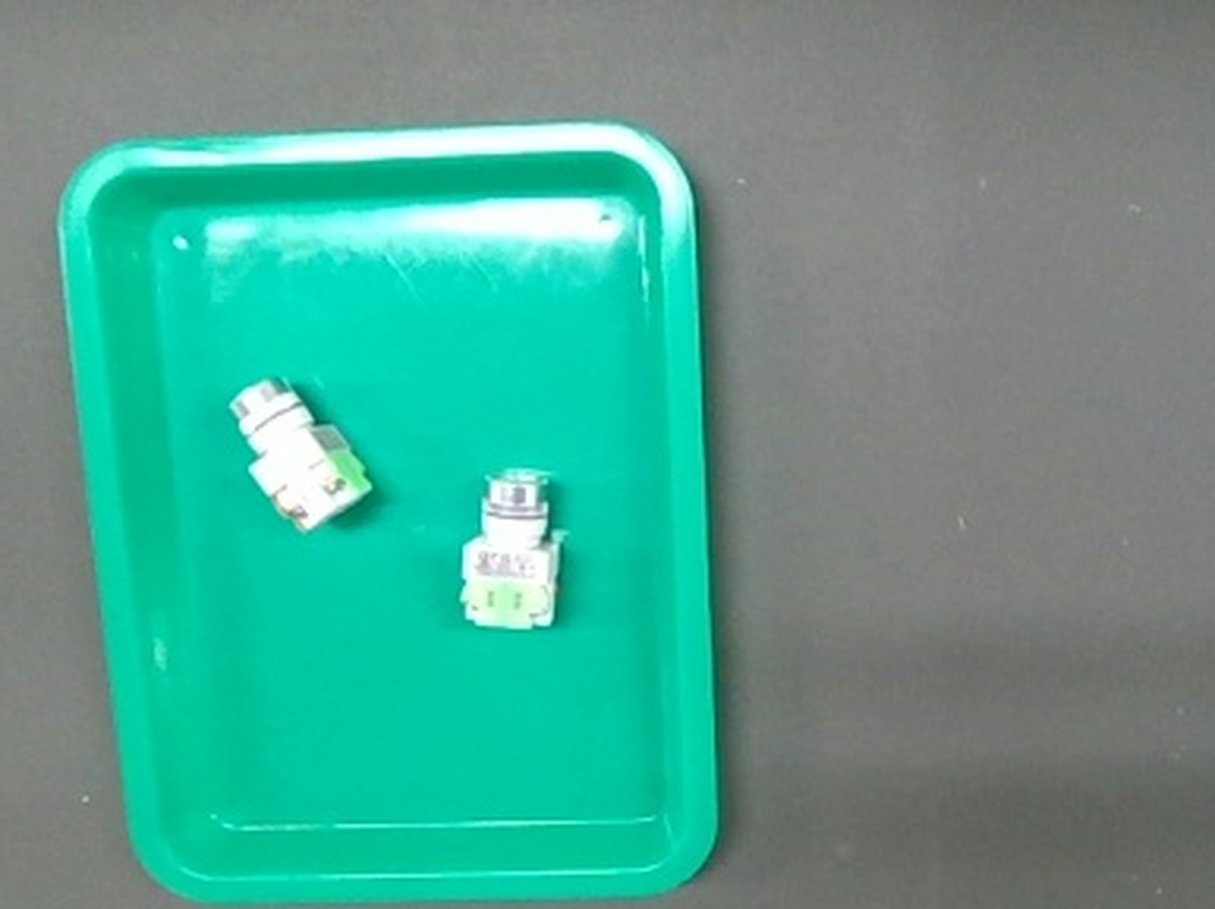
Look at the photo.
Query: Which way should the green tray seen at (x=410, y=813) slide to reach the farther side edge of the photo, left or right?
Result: right
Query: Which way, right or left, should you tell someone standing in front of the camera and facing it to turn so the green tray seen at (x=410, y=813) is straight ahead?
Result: right
